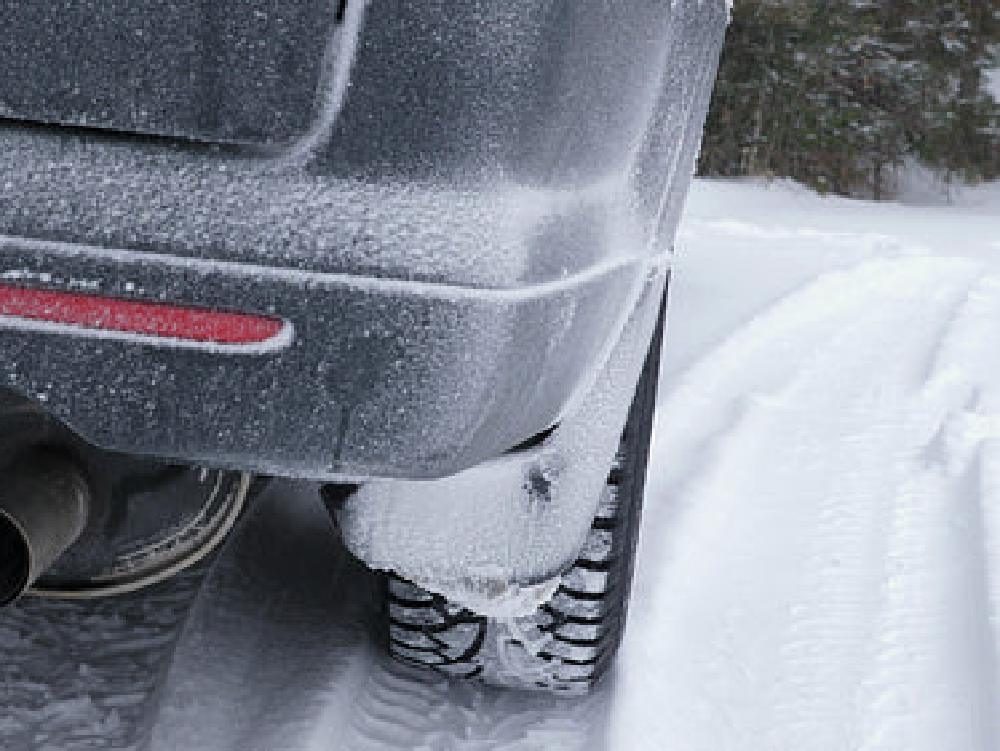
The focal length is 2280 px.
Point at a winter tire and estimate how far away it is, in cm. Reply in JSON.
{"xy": [570, 610], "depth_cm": 175.6}
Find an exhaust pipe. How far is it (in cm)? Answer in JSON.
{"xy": [6, 530], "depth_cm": 150.4}
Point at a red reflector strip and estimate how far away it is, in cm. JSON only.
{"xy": [86, 311], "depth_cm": 127.1}
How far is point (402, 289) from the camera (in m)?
1.25
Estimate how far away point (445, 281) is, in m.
1.25
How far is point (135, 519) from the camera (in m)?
1.67
